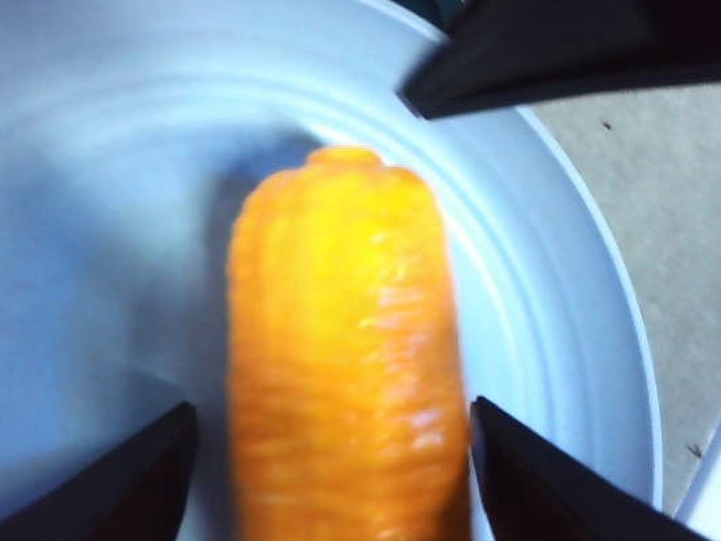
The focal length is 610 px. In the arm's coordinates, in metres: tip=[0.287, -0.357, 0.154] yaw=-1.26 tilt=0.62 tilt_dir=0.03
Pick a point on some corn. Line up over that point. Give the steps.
Corn: pixel (347, 377)
Spot straight below the gripper: (340, 416)
Gap right in the picture ≈ -0.003 m
Gap up in the picture ≈ 0.006 m
Picture right, in the arm's axes = (cos(yaw), sin(yaw)) = (cos(-1.26), sin(-1.26)) = (0.306, -0.952)
Picture up, in the arm's axes = (-sin(yaw), cos(yaw)) = (0.952, 0.306)
Move = gap right × picture right + gap up × picture up = -0.003 × (0.306, -0.952) + 0.006 × (0.952, 0.306) = (0.005, 0.005) m
Target = tip + move = (0.287, -0.357) + (0.005, 0.005) = (0.292, -0.352) m
Distance to move = √(0.005² + 0.005²) = 0.007 m
Lined up before moving (within 0.02 m)? 0.007 < 0.02, so yes
